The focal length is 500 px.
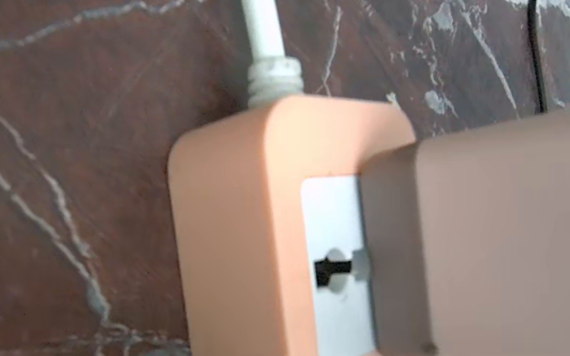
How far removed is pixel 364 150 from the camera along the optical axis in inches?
4.10

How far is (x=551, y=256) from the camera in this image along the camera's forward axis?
78mm

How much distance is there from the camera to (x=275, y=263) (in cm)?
8.5

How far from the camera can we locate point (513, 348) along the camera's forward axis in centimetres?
8.1

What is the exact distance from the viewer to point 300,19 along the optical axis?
14.6cm

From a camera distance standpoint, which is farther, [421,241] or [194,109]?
[194,109]

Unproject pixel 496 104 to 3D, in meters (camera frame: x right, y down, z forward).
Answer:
(0.088, -0.026, 0.229)

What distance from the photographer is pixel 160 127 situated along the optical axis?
0.356 feet

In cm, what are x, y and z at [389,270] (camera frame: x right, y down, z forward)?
(2.0, 1.7, 9.6)

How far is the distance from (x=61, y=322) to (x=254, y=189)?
0.042 meters

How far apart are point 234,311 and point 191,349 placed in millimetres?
18

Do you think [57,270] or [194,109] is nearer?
[57,270]

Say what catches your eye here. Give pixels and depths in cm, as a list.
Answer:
- pink adapter (530, 246): 8.0 cm

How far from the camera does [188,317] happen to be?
103 millimetres

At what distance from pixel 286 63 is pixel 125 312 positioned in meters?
0.061

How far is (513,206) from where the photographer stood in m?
0.081

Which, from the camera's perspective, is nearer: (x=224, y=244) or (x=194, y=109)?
(x=224, y=244)
